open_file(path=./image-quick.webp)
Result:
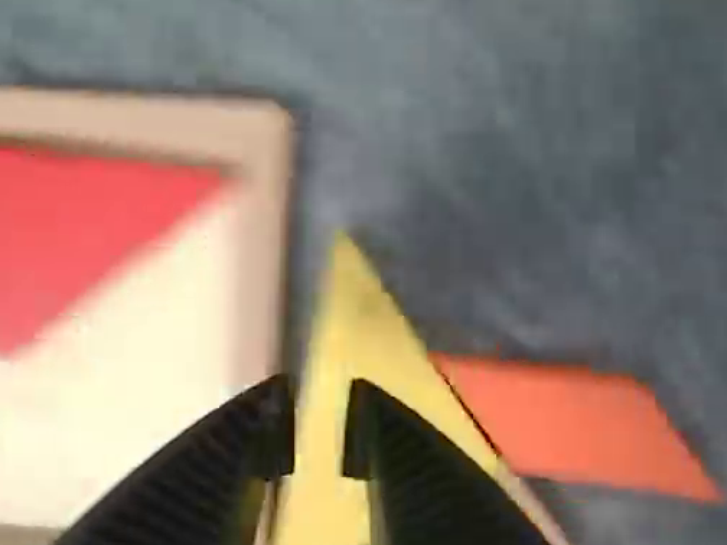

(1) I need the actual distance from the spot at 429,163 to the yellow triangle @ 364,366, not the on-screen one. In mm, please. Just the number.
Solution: 51
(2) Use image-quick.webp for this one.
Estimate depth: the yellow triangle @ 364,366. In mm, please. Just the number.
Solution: 161
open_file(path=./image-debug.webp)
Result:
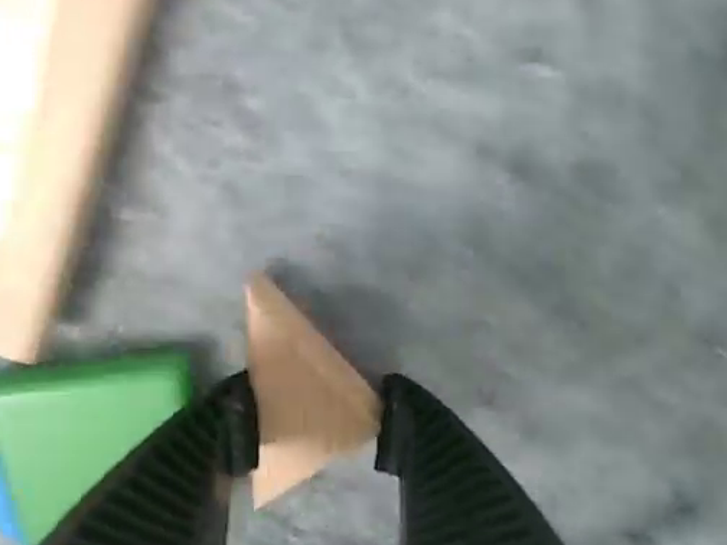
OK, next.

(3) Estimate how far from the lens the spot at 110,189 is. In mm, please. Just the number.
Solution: 106
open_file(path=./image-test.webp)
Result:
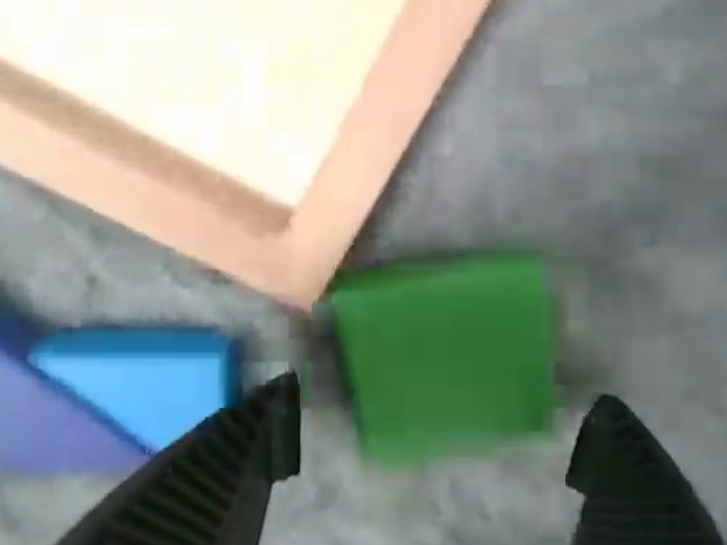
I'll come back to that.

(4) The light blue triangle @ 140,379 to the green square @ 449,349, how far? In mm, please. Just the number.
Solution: 53
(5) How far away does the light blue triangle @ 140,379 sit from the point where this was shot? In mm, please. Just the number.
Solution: 111
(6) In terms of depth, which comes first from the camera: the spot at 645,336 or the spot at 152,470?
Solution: spot at 152,470
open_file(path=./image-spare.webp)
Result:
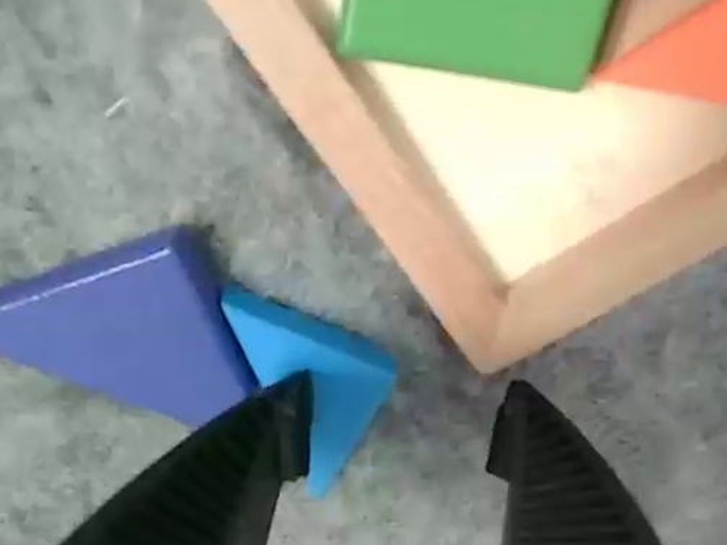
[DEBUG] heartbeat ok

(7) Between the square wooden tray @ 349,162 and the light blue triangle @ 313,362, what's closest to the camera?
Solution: square wooden tray
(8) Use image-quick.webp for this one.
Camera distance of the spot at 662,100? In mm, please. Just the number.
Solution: 150
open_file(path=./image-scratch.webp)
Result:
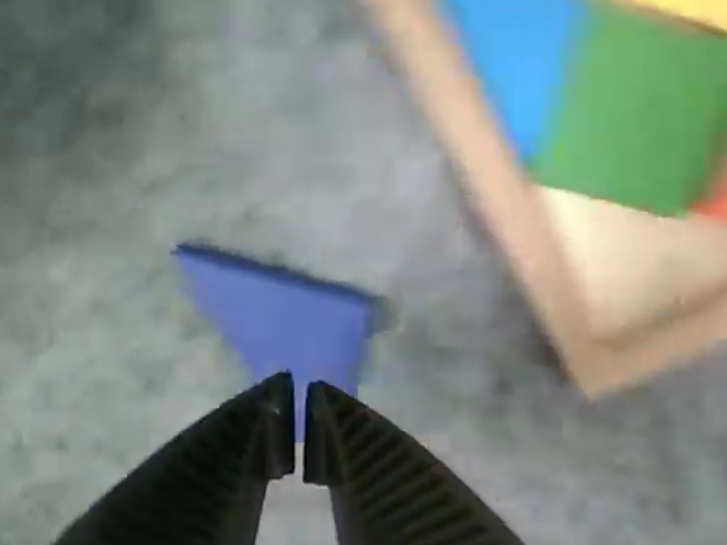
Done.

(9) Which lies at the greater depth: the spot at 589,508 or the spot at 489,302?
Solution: spot at 589,508
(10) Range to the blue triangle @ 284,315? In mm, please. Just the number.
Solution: 151
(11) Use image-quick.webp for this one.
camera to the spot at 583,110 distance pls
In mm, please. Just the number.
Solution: 150
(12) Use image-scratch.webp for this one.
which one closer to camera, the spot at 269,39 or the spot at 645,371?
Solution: spot at 269,39
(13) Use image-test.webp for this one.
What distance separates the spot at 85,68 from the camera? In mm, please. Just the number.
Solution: 96
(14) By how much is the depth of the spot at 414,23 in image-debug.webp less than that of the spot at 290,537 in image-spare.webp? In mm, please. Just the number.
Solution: 46
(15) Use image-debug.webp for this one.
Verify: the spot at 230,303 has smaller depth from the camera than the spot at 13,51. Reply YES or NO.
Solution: NO.
